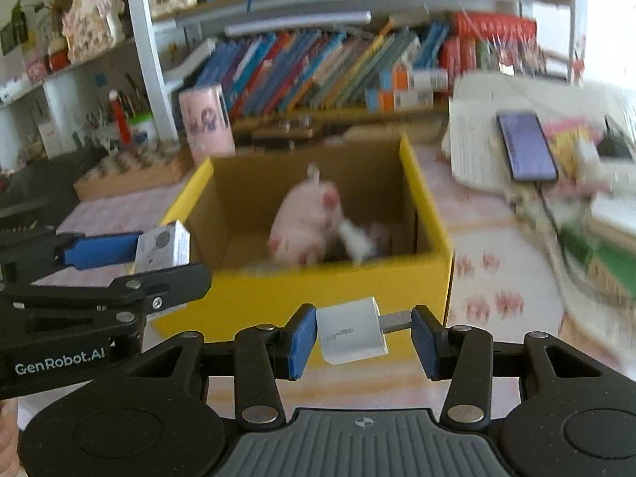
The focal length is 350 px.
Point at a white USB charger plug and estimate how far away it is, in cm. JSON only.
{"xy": [351, 330], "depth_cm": 13.6}
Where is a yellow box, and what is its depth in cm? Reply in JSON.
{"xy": [290, 297], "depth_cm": 23.1}
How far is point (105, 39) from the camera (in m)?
0.53
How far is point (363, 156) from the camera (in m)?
0.40
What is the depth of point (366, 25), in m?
0.69
